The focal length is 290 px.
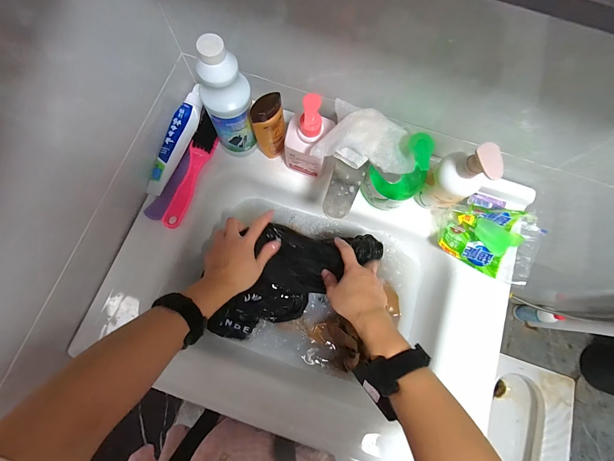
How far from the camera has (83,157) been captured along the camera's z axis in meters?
0.345

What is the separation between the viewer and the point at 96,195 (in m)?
0.380

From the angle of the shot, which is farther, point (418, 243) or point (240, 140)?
point (418, 243)

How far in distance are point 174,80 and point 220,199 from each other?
198 millimetres

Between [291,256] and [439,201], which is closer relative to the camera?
[439,201]

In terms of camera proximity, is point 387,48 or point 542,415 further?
point 542,415

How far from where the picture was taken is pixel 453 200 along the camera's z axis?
1.342 feet

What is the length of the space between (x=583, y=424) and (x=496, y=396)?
0.986 feet

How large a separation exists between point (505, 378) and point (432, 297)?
1.222m

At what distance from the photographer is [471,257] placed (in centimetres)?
47.4

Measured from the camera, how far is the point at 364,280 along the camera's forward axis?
0.386 meters

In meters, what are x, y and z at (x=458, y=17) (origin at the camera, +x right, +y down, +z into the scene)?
(0.210, -0.294, 0.399)

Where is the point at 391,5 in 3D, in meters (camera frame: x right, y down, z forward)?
(0.117, -0.314, 0.401)

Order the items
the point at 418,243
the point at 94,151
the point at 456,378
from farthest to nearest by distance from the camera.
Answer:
the point at 418,243
the point at 456,378
the point at 94,151

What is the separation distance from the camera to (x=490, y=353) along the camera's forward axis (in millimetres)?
436

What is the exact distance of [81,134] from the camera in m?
0.334

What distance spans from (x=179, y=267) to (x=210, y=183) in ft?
0.499

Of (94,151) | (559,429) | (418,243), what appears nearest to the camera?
(94,151)

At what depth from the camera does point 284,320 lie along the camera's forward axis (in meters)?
0.499

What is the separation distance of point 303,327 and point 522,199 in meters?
0.430

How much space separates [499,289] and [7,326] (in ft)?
2.172

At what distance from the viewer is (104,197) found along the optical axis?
39.3 cm

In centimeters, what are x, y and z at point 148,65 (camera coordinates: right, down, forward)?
(-21.2, -22.1, 38.7)
